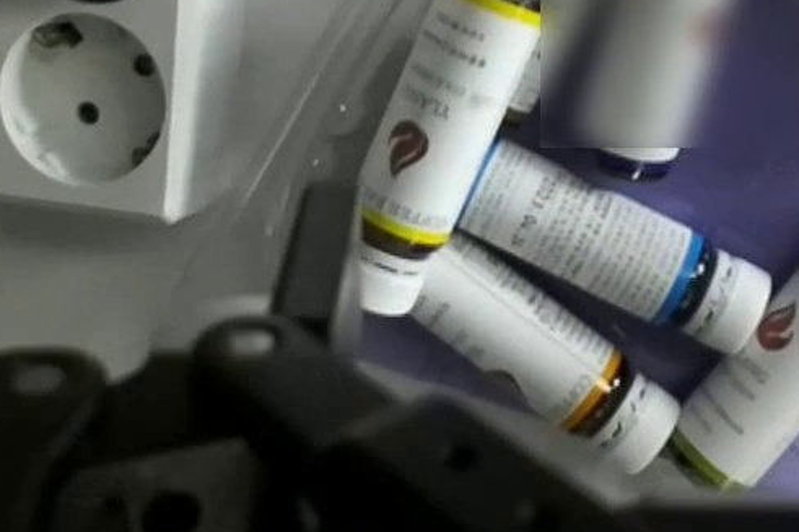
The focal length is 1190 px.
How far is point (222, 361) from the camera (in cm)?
11.2
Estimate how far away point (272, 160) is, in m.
0.308
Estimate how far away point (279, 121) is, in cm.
30.8
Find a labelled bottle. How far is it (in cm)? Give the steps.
Pixel: (576, 230)
Endpoints: (595, 297), (639, 204)
Span in the image = sqrt((639 - 595)^2 + (297 - 204)^2) = 103 px
Actual span ≈ 2.4 cm
Depth = focal length * actual span / span in the image = 1190 * 2.4 / 103 = 27.7 cm
